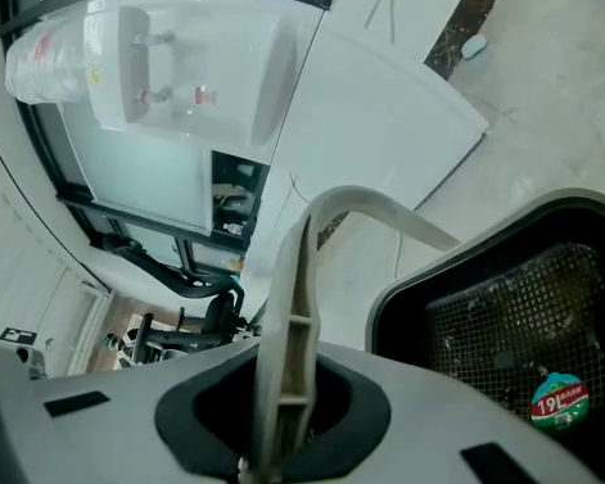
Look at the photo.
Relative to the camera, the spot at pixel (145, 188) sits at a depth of 1241 millimeters.
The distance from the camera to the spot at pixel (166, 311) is 2648 millimeters.
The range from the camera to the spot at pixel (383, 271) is 580 millimeters.
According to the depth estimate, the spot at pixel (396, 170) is 397 millimeters from the camera.
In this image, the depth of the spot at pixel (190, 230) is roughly 1580 millimeters.
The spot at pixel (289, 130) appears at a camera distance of 341 millimeters.
